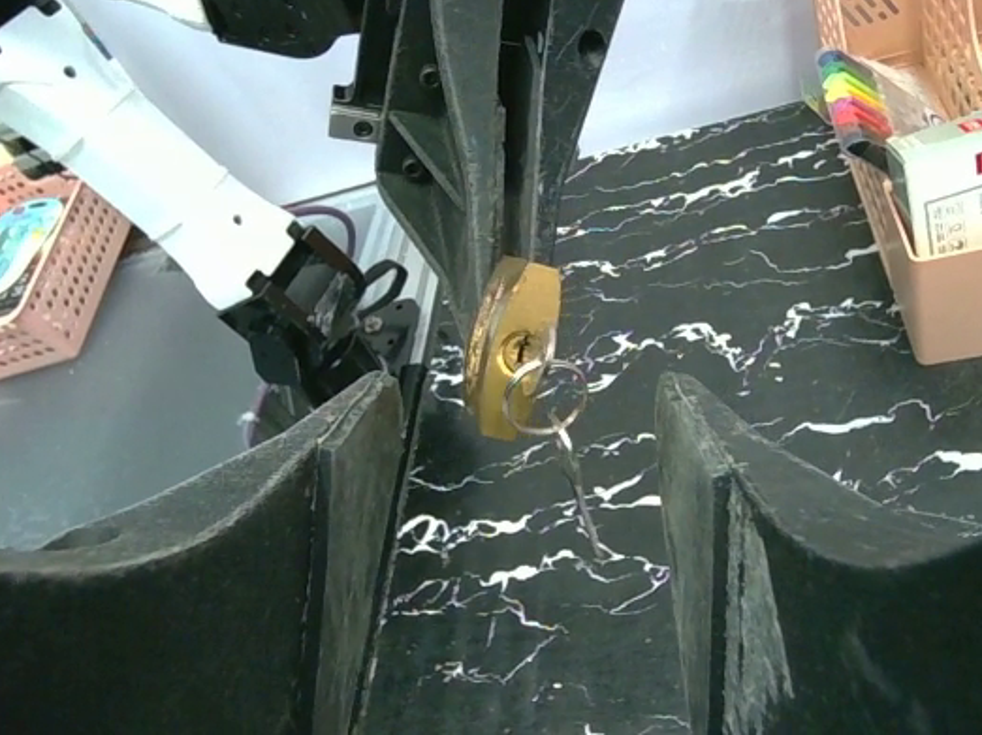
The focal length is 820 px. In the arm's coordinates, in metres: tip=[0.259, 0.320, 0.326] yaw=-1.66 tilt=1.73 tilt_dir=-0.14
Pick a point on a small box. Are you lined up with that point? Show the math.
Small box: at (950, 160)
Going straight down, the gripper lands: below the picture
Error right in the picture ≈ 0.167 m
Error up in the picture ≈ 0.259 m
Picture right, in the arm's axes = (cos(yaw), sin(yaw)) = (cos(-1.66), sin(-1.66)) = (-0.089, -0.996)
Picture up, in the arm's axes = (-sin(yaw), cos(yaw)) = (0.996, -0.089)
Move = error right * picture right + error up * picture up = 0.167 * (-0.089, -0.996) + 0.259 * (0.996, -0.089) = (0.243, -0.189) m
Target = tip + move = (0.259, 0.320) + (0.243, -0.189) = (0.502, 0.131) m
Distance to move = sqrt(0.243^2 + (-0.189)^2) = 0.308 m
Lined up (within 0.02 m)? 0.308 >= 0.02, so no
